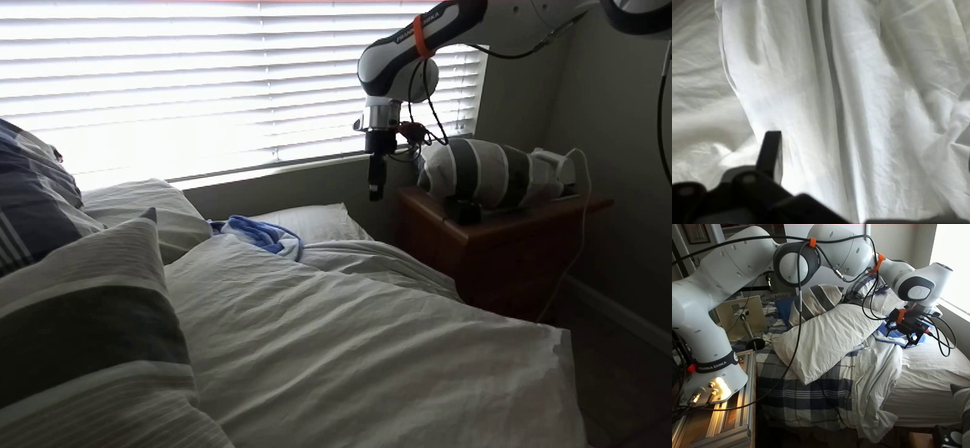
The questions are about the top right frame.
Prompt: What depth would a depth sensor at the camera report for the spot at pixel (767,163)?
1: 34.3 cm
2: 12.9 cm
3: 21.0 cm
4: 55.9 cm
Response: 2

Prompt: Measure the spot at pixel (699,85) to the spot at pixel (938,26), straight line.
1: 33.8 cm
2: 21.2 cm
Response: 2

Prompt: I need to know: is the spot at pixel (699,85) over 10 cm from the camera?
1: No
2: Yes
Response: 2

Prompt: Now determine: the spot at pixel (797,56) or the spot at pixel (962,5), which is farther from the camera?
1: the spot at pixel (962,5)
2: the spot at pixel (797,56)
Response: 1

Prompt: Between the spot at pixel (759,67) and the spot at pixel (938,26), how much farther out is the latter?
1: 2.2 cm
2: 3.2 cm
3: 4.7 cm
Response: 3

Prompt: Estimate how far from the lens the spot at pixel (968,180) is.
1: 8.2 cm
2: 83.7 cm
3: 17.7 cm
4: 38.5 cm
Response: 4

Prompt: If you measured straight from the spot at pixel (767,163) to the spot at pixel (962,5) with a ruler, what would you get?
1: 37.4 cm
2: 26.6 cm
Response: 2

